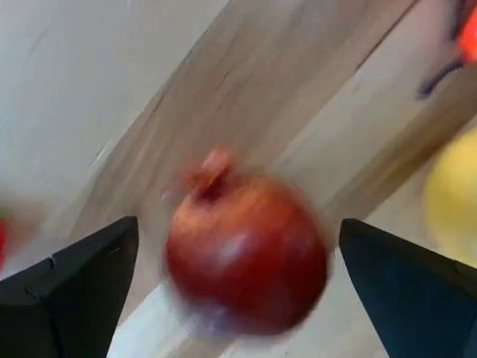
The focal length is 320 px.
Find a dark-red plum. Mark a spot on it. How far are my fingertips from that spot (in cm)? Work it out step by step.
Where the fingertips would meet: at (239, 237), depth ~ 11.0 cm
Dark-red plum: at (244, 252), depth ~ 7.8 cm
Ahead = object depth - fingertip depth = 7.8 - 11.0 = -3.2 cm
Right of the fingertips ~ -0.2 cm
Down from the fingertips ~ -0.2 cm
Distance = sqrt(ahead**2 + right**2 + down**2) = sqrt((-3.2)**2 + (-0.2)**2 + (-0.2)**2) = 3.2 cm
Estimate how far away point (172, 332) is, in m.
0.13
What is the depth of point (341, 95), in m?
0.10
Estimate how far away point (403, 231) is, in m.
0.12
